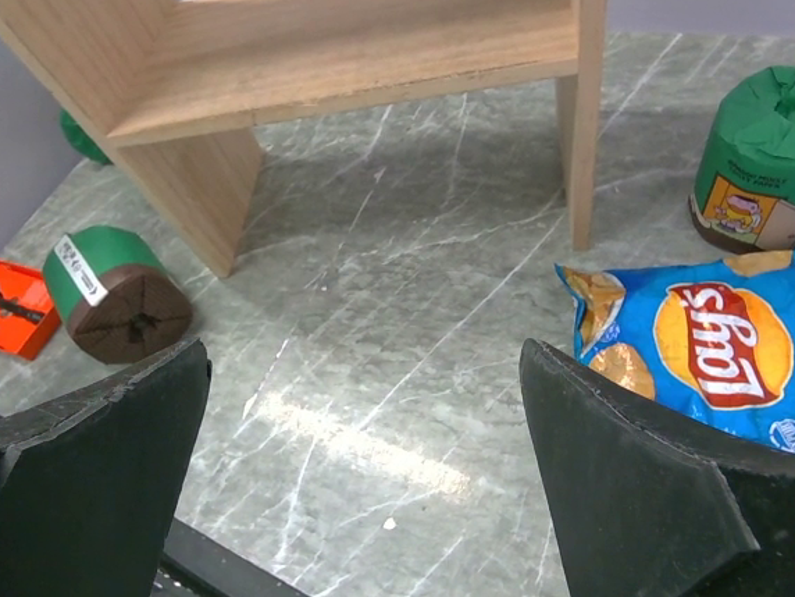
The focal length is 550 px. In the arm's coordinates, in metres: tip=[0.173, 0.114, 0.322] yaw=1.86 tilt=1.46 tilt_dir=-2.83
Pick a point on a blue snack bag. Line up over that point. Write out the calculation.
Blue snack bag: at (712, 340)
Where the gripper would land: (496, 539)
Offset right in the picture ≈ 0.179 m
Offset up in the picture ≈ 0.126 m
Picture right, in the arm's axes = (cos(yaw), sin(yaw)) = (cos(1.86), sin(1.86)) = (-0.285, 0.958)
Picture up, in the arm's axes = (-sin(yaw), cos(yaw)) = (-0.958, -0.285)
Move = offset right × picture right + offset up × picture up = 0.179 × (-0.285, 0.958) + 0.126 × (-0.958, -0.285) = (-0.172, 0.136) m
Target = tip + move = (0.173, 0.114) + (-0.172, 0.136) = (0.001, 0.250) m
Length of the move = √((-0.172)² + 0.136²) = 0.219 m
Already lined up (within 0.02 m)? 0.219 ≥ 0.02, so no
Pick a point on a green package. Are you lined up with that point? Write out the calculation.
Green package: at (752, 203)
Where the gripper would land: (496, 539)
Offset right in the picture ≈ 0.232 m
Offset up in the picture ≈ 0.223 m
Picture right, in the arm's axes = (cos(yaw), sin(yaw)) = (cos(1.86), sin(1.86)) = (-0.285, 0.958)
Picture up, in the arm's axes = (-sin(yaw), cos(yaw)) = (-0.958, -0.285)
Move = offset right × picture right + offset up × picture up = 0.232 × (-0.285, 0.958) + 0.223 × (-0.958, -0.285) = (-0.280, 0.159) m
Target = tip + move = (0.173, 0.114) + (-0.280, 0.159) = (-0.107, 0.273) m
Length of the move = √((-0.280)² + 0.159²) = 0.322 m
Lined up (within 0.02 m)? 0.322 ≥ 0.02, so no
